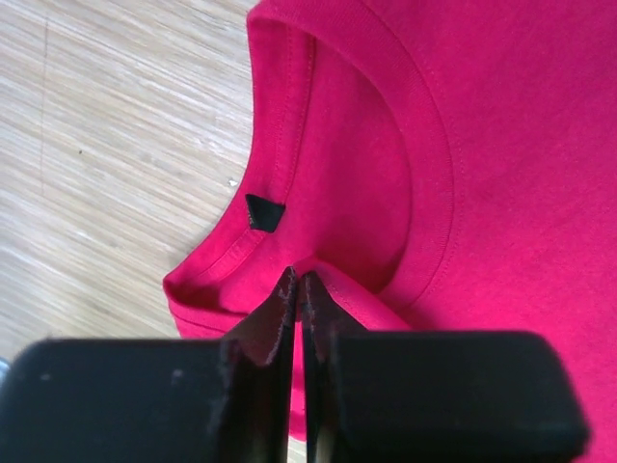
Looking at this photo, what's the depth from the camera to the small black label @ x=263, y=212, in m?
0.171 m
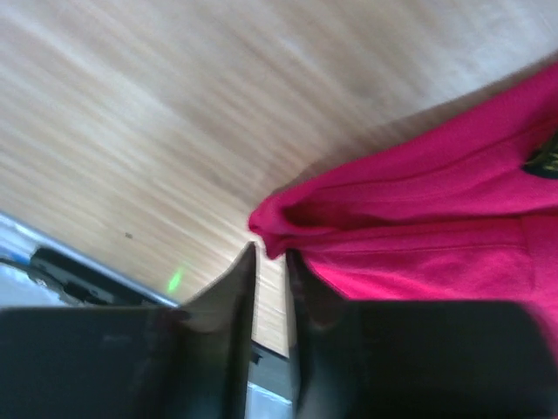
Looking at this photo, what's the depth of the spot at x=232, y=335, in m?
0.062 m
